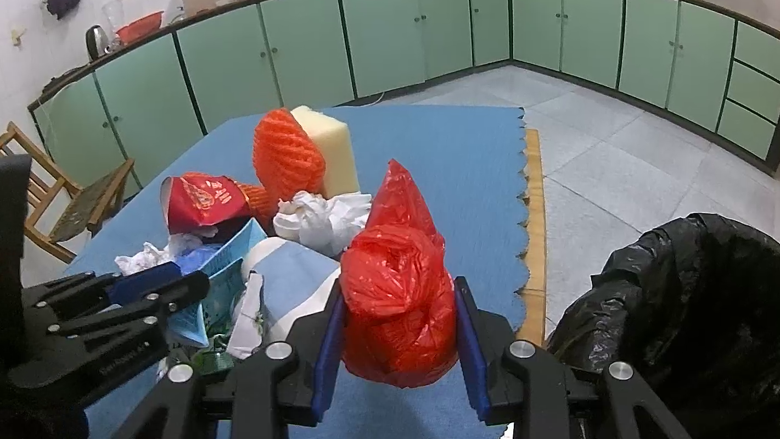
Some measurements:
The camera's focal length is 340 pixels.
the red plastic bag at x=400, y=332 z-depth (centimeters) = 9
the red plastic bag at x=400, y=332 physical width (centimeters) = 3
